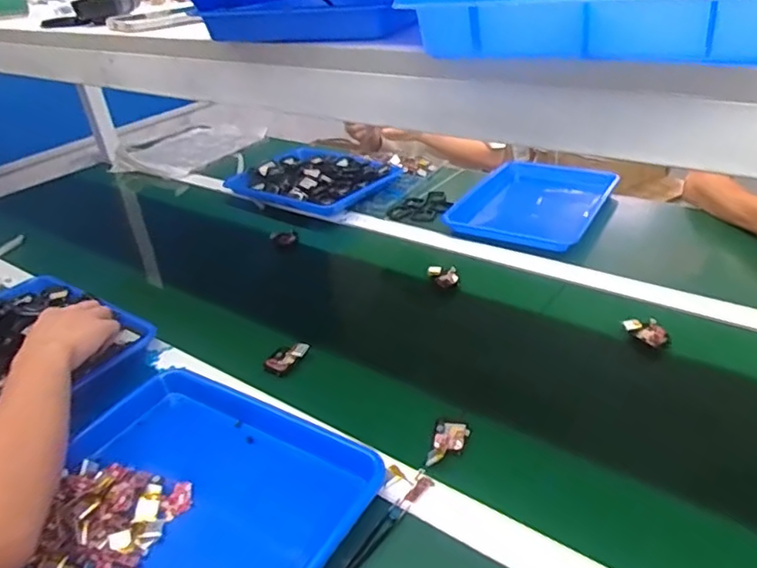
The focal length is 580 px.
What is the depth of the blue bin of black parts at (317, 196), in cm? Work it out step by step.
Edge pixels: (225, 186), (401, 169)
Real span ≈ 38.9 cm
Apparent span = √((401 − 225)² + (186 − 169)²) = 177 px
Distance from the camera = focal length × real span / apparent span = 580 × 38.9 / 177 = 127.5 cm
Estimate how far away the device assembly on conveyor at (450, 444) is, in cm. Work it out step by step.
Edge pixels: (443, 419), (429, 468)
Real span ≈ 5.4 cm
Apparent span = √((443 − 429)² + (468 − 419)²) = 51 px
Distance from the camera = focal length × real span / apparent span = 580 × 5.4 / 51 = 61.4 cm
